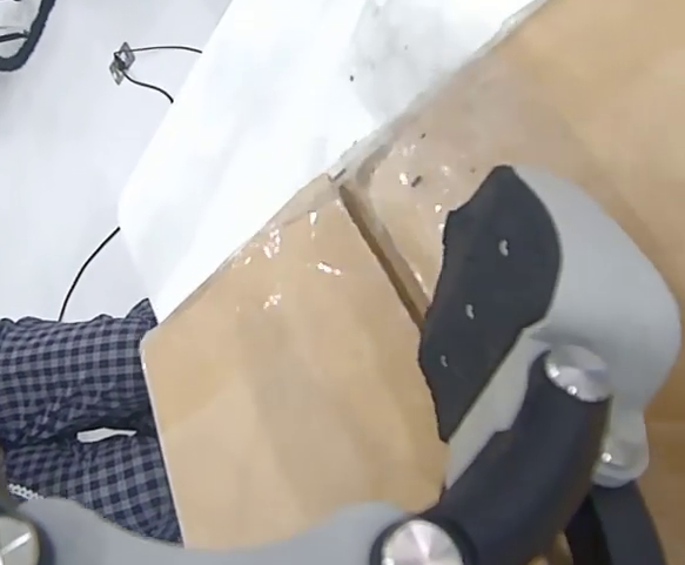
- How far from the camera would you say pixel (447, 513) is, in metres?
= 0.07
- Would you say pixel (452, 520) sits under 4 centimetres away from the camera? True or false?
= false
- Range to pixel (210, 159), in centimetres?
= 45
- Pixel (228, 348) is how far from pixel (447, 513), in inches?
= 5
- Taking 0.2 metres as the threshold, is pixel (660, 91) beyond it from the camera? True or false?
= false
